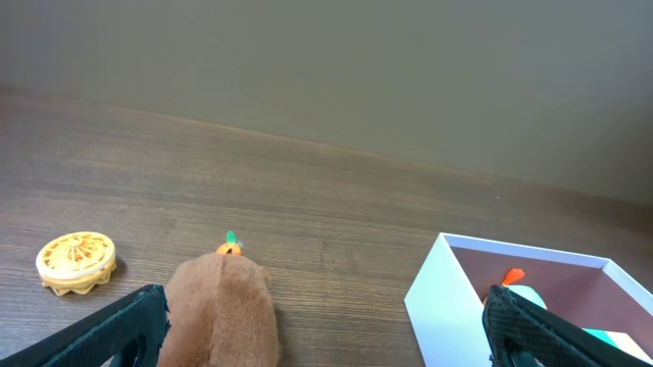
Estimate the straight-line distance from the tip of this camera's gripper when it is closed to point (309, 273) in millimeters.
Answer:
247

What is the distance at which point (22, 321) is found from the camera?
22.9cm

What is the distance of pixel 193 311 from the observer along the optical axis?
0.188m

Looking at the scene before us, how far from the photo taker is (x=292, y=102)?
579 millimetres

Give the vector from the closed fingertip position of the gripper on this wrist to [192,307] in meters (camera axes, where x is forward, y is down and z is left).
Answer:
(0.095, 0.037, 0.077)

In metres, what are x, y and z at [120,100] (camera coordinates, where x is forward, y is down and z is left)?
(0.553, -0.142, 0.349)

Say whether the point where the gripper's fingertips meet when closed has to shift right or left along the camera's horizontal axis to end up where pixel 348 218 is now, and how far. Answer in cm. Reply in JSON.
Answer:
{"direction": "right", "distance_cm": 2.8}

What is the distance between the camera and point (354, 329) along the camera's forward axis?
291 millimetres

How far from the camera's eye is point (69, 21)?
0.488 m

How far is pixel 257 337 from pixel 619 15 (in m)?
0.735

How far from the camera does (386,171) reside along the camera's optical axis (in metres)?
0.585

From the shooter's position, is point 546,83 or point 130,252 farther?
point 546,83

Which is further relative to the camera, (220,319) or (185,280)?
(185,280)

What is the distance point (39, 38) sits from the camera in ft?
1.628

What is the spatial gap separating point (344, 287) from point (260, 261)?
0.088 meters

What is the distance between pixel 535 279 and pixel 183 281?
32.4 centimetres

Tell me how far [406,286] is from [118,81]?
1.776 ft

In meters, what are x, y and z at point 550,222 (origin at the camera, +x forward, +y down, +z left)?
(0.577, 0.068, -0.391)

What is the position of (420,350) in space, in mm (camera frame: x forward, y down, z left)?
(289, 146, -81)

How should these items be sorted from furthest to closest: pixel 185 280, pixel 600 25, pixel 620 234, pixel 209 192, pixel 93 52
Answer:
1. pixel 620 234
2. pixel 600 25
3. pixel 93 52
4. pixel 209 192
5. pixel 185 280

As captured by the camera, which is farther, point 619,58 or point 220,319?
point 619,58

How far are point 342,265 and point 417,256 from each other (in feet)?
0.340

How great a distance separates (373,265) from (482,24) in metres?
0.437

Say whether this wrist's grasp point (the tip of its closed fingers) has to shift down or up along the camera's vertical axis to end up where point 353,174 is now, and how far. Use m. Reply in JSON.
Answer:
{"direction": "up", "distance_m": 0.049}

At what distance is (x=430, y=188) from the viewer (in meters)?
0.572

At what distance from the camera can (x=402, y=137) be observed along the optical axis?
2.076 feet

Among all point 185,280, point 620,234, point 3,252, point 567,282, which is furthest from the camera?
point 620,234
